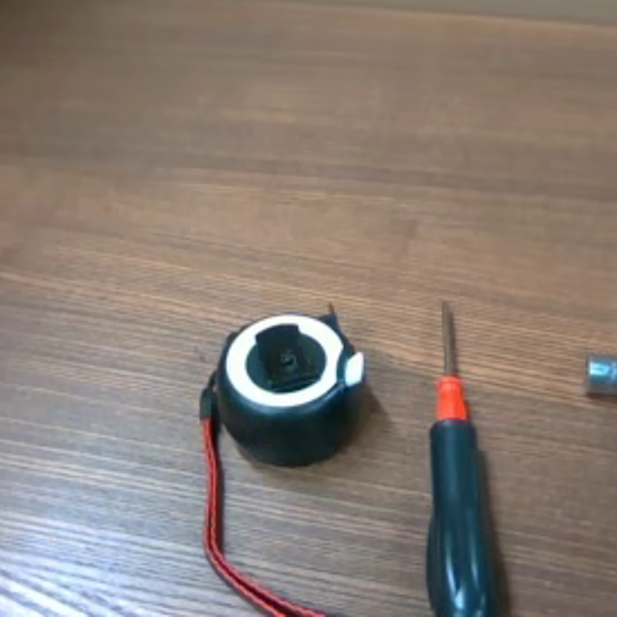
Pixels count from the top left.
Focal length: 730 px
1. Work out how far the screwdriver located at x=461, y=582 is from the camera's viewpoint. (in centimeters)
21.8 centimeters
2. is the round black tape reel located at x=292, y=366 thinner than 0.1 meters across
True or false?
True
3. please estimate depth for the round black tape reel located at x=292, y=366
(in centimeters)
27.3 centimeters
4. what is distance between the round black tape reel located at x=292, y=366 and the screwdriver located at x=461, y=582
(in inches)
3.7 inches
